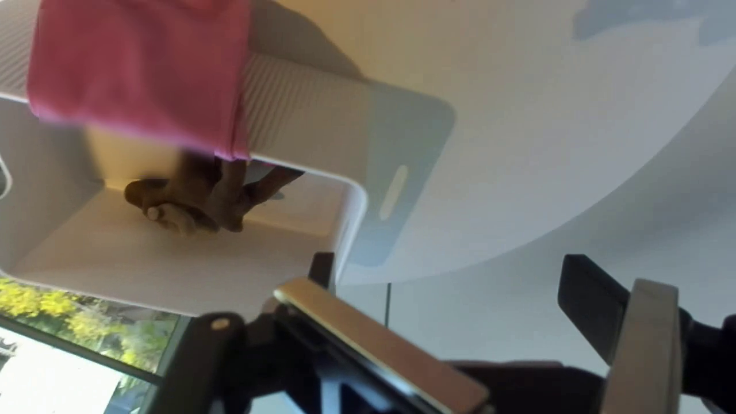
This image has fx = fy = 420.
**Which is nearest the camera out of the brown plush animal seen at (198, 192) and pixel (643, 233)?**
The brown plush animal seen at (198, 192) is closer to the camera.

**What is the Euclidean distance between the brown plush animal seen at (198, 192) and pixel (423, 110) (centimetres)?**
approx 27.3 centimetres

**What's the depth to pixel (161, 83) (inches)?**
Around 12.1 inches.

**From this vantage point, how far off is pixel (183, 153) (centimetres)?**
Around 48.5 centimetres.

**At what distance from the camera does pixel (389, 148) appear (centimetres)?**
Roughly 52.0 centimetres.

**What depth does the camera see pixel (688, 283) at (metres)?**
It's roughly 0.686 metres from the lens.

